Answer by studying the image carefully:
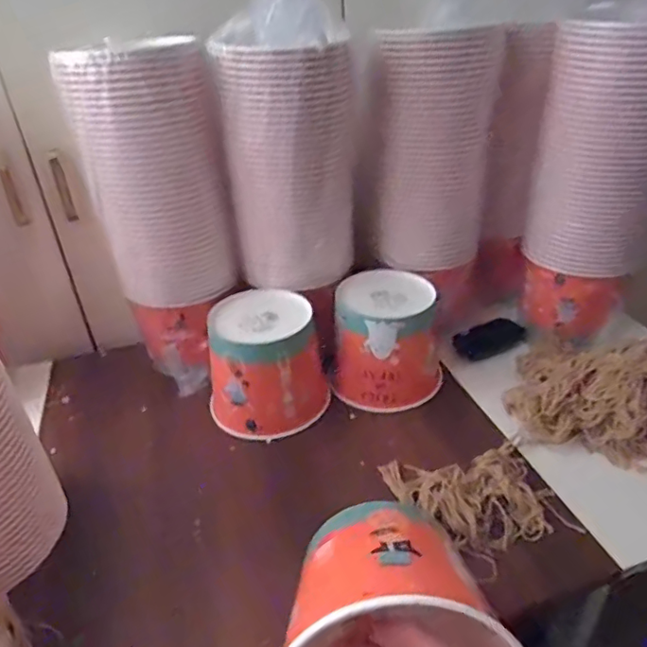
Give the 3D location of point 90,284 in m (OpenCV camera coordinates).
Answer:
(-0.390, -0.066, 0.880)

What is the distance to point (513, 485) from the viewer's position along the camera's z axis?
56.6 centimetres

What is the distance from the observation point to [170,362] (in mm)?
784

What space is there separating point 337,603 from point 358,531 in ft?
0.200

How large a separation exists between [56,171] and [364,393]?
0.539 meters

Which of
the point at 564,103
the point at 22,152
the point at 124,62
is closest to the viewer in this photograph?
the point at 124,62

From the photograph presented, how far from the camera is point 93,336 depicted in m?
0.921

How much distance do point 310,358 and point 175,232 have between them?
0.783 ft

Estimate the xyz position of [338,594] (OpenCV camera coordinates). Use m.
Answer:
(0.010, 0.180, 0.350)

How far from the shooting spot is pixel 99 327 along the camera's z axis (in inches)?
36.19

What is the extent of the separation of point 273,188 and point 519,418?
428 millimetres

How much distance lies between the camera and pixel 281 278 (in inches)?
28.60

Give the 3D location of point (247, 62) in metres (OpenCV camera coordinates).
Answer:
(-0.082, -0.282, 0.570)

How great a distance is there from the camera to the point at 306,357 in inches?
26.60

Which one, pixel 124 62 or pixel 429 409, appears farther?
pixel 429 409

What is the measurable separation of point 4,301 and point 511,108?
2.654 ft

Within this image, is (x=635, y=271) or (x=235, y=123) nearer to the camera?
(x=235, y=123)

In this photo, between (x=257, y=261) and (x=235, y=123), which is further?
(x=257, y=261)

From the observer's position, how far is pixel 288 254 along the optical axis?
70.5cm

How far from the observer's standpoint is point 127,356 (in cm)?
82.9

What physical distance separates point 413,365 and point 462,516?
230mm

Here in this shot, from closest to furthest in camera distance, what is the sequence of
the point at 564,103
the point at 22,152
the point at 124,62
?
the point at 124,62 < the point at 564,103 < the point at 22,152

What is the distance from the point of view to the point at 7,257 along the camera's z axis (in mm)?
804
